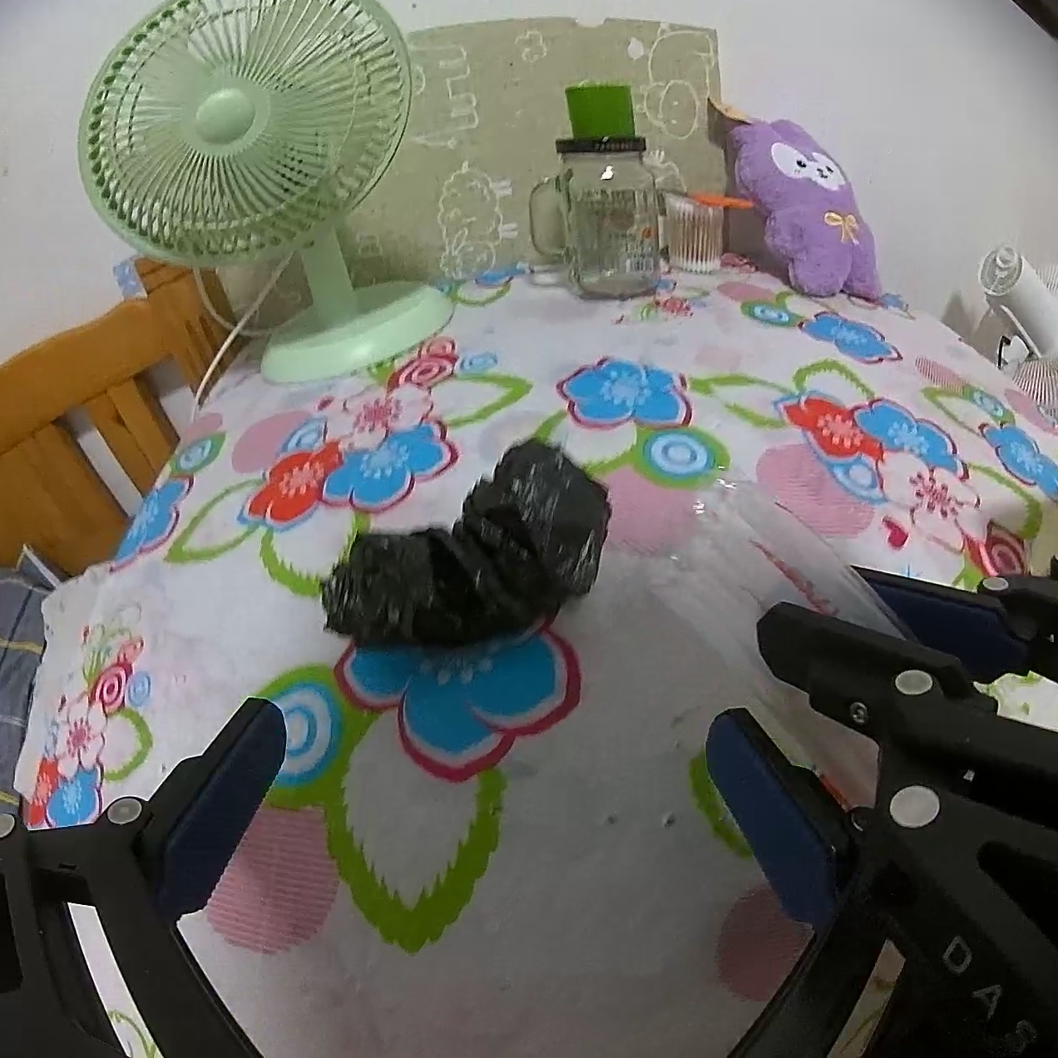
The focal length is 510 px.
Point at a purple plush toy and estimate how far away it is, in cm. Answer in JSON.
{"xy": [799, 189], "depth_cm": 32.1}
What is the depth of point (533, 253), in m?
0.469
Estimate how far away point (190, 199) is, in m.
0.206
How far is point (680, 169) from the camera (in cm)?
40.1
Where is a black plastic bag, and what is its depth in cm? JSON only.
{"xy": [526, 541], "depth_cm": 16.4}
